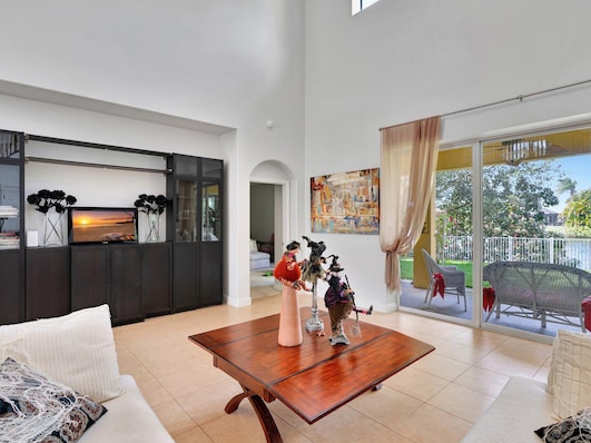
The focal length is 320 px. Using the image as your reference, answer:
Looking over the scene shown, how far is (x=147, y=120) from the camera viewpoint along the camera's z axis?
4865mm

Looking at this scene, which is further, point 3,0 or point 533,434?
point 3,0

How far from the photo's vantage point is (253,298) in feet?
18.8

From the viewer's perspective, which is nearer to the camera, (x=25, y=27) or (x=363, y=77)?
(x=25, y=27)

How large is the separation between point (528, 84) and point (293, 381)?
381 cm

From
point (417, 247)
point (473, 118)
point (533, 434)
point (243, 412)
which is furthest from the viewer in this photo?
point (417, 247)

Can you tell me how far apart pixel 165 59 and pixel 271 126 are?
1806mm

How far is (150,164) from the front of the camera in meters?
5.08

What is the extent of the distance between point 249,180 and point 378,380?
4241mm

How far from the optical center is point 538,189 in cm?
354

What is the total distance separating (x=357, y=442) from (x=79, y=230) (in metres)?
4.20

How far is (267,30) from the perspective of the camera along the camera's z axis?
5504mm

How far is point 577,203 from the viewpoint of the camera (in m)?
3.29

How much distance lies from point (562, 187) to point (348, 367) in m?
3.28

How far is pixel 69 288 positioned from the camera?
13.5 ft

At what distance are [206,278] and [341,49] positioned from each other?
4.35 meters

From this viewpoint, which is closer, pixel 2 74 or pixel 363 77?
pixel 2 74

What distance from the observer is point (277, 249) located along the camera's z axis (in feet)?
21.5

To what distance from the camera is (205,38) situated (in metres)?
4.82

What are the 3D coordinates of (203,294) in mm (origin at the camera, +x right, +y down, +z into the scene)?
(-1436, 1146, 5158)

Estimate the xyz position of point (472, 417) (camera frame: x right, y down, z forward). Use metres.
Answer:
(1.24, 1.38, 2.19)

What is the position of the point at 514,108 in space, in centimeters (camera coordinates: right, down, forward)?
(244, -126, 345)

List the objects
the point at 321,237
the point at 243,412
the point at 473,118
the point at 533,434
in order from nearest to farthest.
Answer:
1. the point at 533,434
2. the point at 243,412
3. the point at 473,118
4. the point at 321,237
